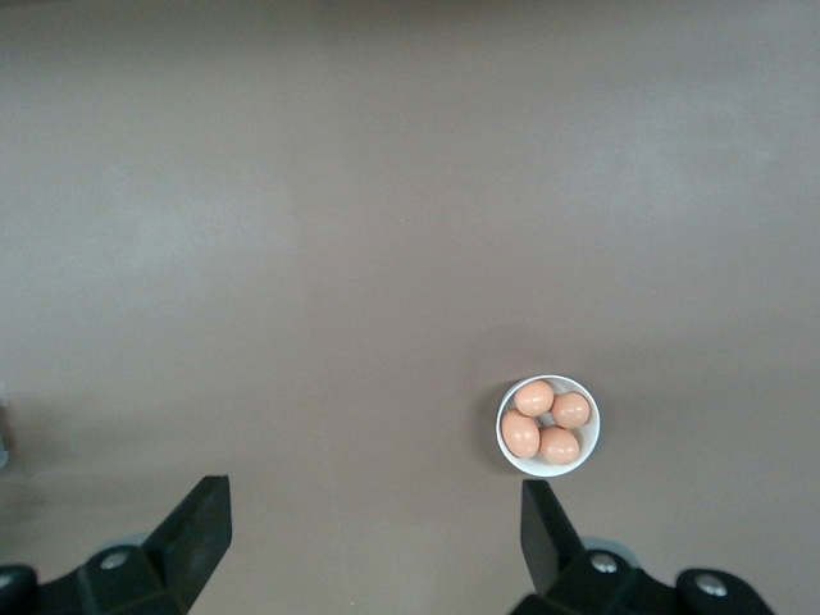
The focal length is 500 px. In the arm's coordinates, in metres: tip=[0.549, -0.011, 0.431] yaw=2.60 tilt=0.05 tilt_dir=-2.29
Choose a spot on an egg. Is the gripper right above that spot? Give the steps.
Egg: pixel (519, 429)
Going straight down, the gripper lands at: (397, 336)
Gap right in the picture ~ 0.137 m
Gap up in the picture ~ -0.104 m
Picture right, in the arm's axes = (cos(yaw), sin(yaw)) = (cos(2.60), sin(2.60)) = (-0.857, 0.516)
Picture up, in the arm's axes = (-sin(yaw), cos(yaw)) = (-0.516, -0.857)
Move = gap right * picture right + gap up * picture up = 0.137 * (-0.857, 0.516) + (-0.104) * (-0.516, -0.857) = (-0.064, 0.160) m
New position = tip + move = (0.549, -0.011) + (-0.064, 0.160) = (0.485, 0.149) m
Length of the move = sqrt((-0.064)**2 + 0.160**2) = 0.172 m
Lined up (within 0.02 m)? 0.172 >= 0.02, so no
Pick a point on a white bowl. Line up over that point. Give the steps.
White bowl: pixel (536, 467)
Going straight down, the gripper lands at: (397, 336)
Gap right in the picture ~ 0.156 m
Gap up in the picture ~ -0.147 m
Picture right, in the arm's axes = (cos(yaw), sin(yaw)) = (cos(2.60), sin(2.60)) = (-0.857, 0.516)
Picture up, in the arm's axes = (-sin(yaw), cos(yaw)) = (-0.516, -0.857)
Move = gap right * picture right + gap up * picture up = 0.156 * (-0.857, 0.516) + (-0.147) * (-0.516, -0.857) = (-0.058, 0.206) m
New position = tip + move = (0.549, -0.011) + (-0.058, 0.206) = (0.491, 0.195) m
Length of the move = sqrt((-0.058)**2 + 0.206**2) = 0.214 m
Lined up before moving (within 0.02 m)? 0.214 >= 0.02, so no
